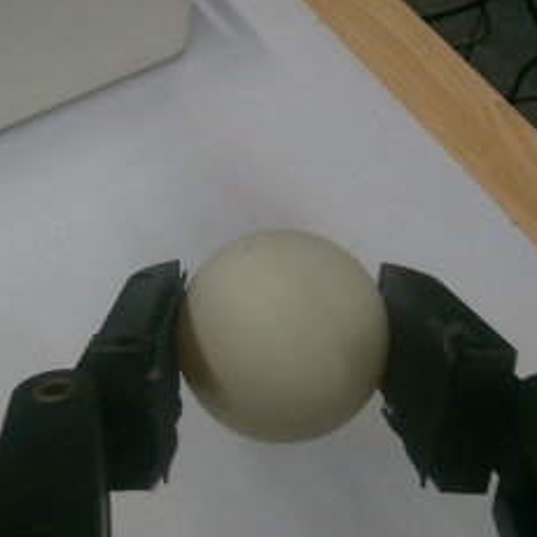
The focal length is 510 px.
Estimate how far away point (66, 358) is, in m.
0.26
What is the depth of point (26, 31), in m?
0.25
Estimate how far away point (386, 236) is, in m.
0.31
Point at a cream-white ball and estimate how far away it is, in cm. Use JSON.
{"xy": [279, 335], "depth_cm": 8.2}
